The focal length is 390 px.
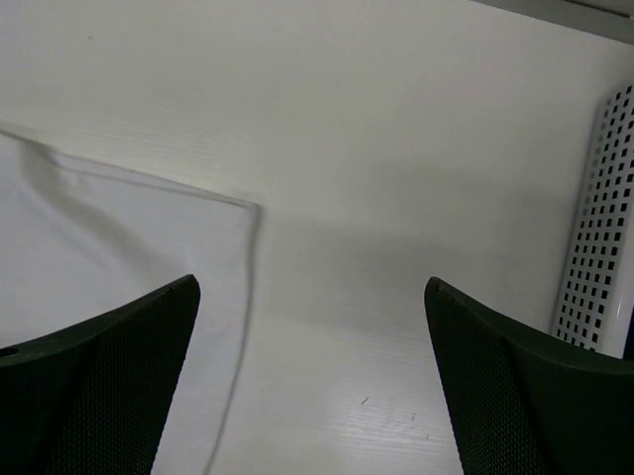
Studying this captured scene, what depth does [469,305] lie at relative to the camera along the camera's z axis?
4.34 inches

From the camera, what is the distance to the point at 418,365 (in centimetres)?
33.8

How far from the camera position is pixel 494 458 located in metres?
0.087

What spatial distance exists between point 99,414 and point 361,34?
32.2 centimetres

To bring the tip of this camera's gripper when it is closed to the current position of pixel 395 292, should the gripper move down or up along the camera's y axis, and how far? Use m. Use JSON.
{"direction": "down", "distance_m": 0.030}

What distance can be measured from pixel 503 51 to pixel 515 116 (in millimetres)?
56

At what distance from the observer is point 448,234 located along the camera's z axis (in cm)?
33.5

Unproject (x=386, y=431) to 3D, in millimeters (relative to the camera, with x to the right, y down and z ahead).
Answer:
(53, 173, 338)

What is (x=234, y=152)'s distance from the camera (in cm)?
31.3

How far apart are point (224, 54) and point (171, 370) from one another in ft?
0.870

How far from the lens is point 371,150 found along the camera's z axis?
32.5 cm

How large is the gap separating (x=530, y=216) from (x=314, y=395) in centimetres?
24.6

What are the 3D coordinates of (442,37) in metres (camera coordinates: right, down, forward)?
(0.099, -0.168, 0.327)

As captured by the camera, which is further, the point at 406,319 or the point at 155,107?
the point at 406,319

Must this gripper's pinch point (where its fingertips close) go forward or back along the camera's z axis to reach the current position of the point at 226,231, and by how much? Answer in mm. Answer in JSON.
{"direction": "forward", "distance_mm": 166}

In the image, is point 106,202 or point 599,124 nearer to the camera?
point 106,202

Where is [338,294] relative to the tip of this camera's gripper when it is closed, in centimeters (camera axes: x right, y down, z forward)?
(1.6, 3.1, 17.8)

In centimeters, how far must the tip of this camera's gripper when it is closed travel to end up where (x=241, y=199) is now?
18.4

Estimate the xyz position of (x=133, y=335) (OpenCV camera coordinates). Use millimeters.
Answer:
(-49, 26, 99)

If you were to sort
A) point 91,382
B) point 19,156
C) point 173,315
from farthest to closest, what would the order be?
point 19,156
point 173,315
point 91,382

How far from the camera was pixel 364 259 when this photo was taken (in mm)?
328

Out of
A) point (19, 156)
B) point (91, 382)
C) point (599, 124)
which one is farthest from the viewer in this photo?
point (599, 124)

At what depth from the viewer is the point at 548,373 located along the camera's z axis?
0.066 metres

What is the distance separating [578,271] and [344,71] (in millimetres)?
250

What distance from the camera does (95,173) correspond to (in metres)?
0.302

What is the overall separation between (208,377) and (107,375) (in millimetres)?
250

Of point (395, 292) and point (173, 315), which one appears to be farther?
point (395, 292)
